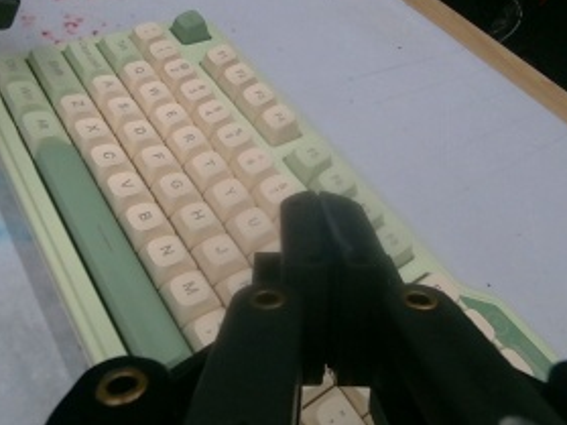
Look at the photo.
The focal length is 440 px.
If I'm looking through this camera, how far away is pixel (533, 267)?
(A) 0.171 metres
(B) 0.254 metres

(B)

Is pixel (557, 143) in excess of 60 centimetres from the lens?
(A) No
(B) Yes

(A)

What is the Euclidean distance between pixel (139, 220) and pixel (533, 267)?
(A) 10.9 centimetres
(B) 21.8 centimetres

(B)

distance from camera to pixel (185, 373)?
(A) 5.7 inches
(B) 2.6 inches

(B)

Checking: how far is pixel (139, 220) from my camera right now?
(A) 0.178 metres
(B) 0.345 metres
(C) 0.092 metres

(A)

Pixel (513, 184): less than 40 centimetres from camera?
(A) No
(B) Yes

(B)

